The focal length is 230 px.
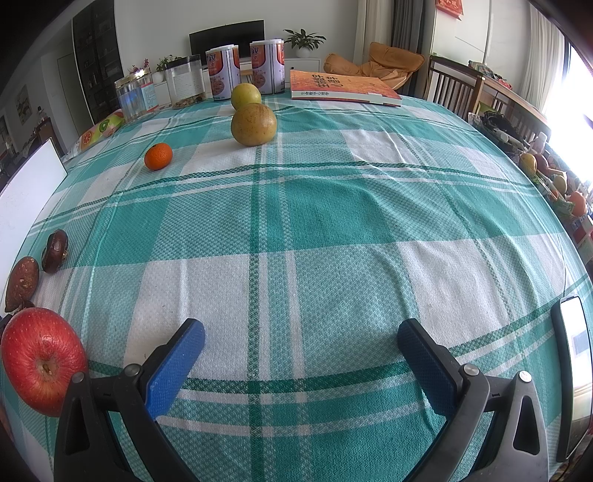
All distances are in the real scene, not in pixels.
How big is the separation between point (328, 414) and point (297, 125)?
29.2 cm

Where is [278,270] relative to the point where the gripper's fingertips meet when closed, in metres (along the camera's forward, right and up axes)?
(0.005, -0.014, 0.027)

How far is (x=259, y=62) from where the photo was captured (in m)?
0.313

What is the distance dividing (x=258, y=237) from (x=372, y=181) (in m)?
0.111

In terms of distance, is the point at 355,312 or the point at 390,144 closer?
the point at 355,312

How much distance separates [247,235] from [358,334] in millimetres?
94

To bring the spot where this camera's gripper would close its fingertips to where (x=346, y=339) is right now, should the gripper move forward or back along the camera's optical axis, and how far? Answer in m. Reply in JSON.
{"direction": "back", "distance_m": 0.020}

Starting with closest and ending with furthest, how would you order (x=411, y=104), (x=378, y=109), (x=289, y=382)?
(x=289, y=382) < (x=378, y=109) < (x=411, y=104)

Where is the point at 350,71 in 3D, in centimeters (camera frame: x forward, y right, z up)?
(140.2, 41.5, 152.4)

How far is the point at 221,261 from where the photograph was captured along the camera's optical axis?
13.7 cm

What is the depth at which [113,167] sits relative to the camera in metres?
0.234

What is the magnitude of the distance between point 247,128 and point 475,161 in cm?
30.1

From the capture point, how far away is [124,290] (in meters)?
0.122

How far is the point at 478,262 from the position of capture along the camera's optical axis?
135 millimetres

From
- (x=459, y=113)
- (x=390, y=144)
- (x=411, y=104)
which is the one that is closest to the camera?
(x=390, y=144)

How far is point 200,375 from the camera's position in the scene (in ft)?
0.316

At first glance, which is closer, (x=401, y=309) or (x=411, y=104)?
(x=401, y=309)

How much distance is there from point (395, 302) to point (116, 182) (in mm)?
316

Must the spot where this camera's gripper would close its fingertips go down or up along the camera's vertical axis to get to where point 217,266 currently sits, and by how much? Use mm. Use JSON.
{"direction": "up", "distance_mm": 29}

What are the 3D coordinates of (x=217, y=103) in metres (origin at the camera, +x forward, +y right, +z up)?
(0.358, -0.163, 0.301)

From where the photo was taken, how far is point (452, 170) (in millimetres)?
208

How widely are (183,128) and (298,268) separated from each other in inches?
12.35

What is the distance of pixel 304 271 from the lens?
134mm

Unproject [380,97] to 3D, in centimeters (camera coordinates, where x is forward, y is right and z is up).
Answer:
(32.3, 14.6, 28.6)

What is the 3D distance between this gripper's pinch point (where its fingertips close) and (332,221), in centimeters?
7.0

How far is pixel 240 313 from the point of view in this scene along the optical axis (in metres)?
0.118

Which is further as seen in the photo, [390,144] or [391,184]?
[390,144]
